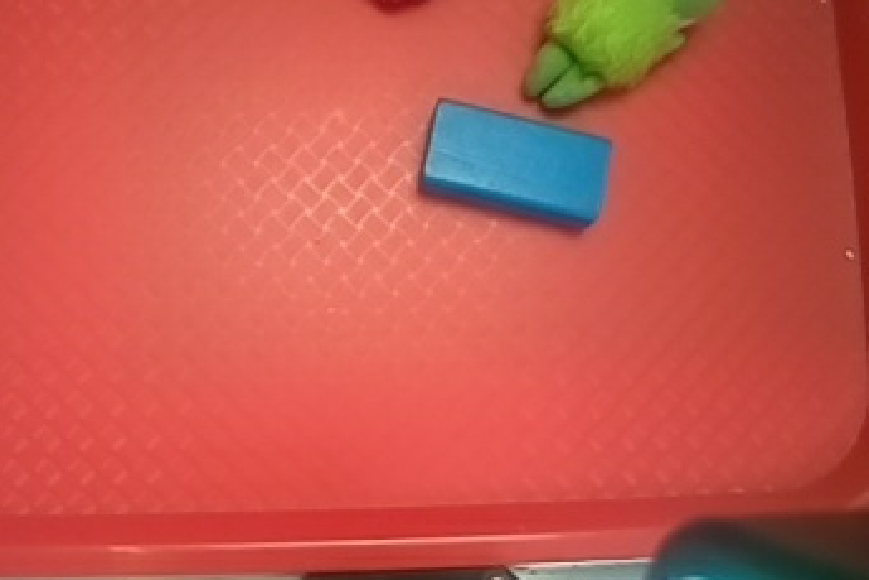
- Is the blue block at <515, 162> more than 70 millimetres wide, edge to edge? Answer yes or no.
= No.
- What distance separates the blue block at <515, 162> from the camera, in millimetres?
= 277
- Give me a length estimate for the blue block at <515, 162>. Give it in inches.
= 2.4
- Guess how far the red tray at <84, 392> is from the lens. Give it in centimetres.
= 28.5
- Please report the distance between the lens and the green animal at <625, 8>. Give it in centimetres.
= 26.7
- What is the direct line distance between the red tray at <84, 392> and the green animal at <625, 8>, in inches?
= 8.7
